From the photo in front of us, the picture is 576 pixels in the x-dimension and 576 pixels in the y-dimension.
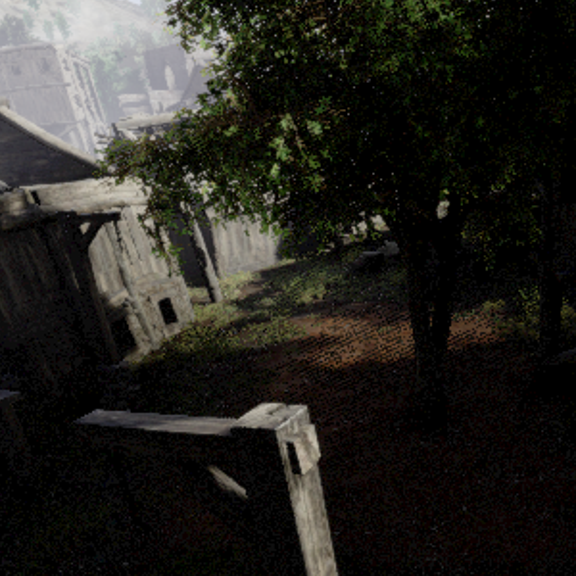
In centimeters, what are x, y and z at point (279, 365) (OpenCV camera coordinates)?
(-13, 227, 1713)

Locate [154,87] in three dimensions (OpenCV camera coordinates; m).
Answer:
(-13.61, -21.03, 76.91)

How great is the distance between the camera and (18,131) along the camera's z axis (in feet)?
73.8

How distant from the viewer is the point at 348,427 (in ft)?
42.6

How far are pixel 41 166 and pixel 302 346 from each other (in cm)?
1054

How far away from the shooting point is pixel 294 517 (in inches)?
122

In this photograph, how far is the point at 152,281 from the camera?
20745 millimetres

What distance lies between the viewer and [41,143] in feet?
72.5

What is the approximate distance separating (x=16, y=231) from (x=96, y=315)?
2946 mm

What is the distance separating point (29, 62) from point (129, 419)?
60.4m

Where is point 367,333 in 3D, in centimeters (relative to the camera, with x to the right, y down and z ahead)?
(247, 146, 1830)

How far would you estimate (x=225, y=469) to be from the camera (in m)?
12.3

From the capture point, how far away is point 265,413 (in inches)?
127

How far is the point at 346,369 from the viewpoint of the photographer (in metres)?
16.0

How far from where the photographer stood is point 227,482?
3555 mm
